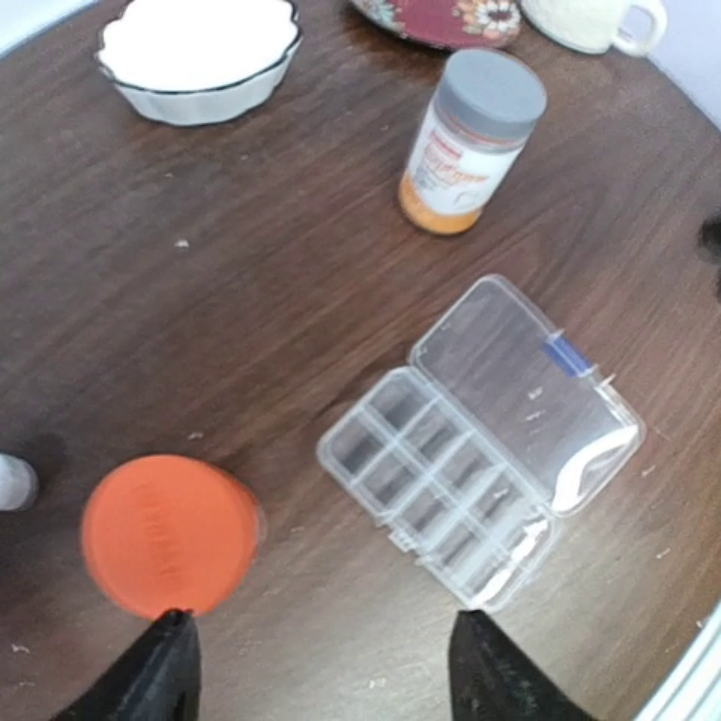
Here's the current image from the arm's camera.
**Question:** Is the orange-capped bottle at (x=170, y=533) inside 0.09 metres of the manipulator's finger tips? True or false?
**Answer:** true

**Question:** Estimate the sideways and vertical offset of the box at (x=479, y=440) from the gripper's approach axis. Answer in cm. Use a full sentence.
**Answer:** Aligning the claw with the box at (x=479, y=440) in the end effector's frame takes 8.3 centimetres to the right and 5.3 centimetres down.

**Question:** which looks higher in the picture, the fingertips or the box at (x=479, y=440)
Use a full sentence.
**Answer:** The box at (x=479, y=440) is higher in the picture.

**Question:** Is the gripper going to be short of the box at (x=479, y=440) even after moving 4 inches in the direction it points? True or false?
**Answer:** true

